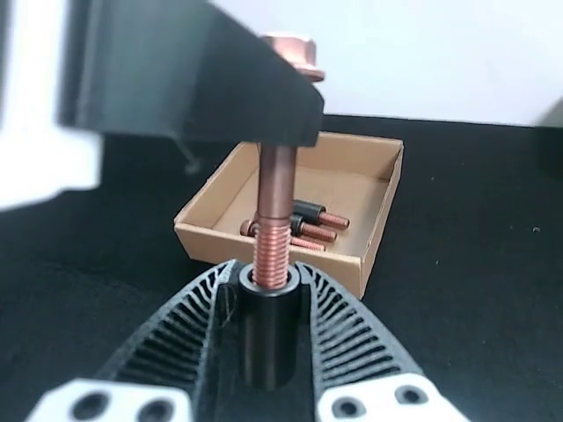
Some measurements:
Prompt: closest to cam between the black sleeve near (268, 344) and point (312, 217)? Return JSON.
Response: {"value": "black sleeve near (268, 344)"}

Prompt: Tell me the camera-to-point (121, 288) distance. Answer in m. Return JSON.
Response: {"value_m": 0.331}

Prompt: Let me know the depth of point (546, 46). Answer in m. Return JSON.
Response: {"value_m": 0.378}

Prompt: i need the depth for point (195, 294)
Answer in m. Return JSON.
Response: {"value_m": 0.109}

